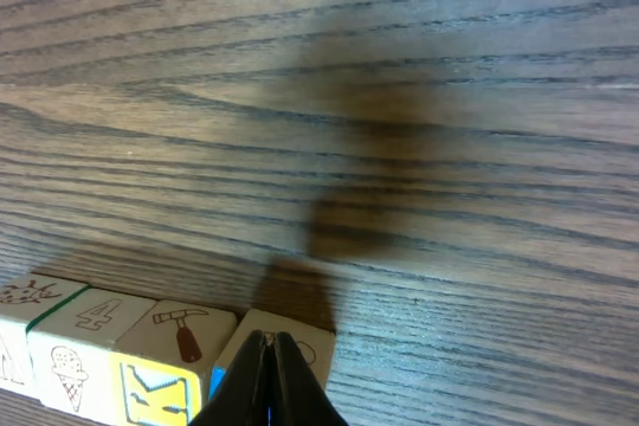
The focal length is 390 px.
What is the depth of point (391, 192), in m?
0.10
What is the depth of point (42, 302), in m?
0.13
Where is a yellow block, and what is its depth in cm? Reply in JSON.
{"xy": [156, 388], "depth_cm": 10.8}
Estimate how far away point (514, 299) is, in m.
0.10
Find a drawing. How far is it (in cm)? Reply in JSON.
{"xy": [66, 362], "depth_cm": 11.5}
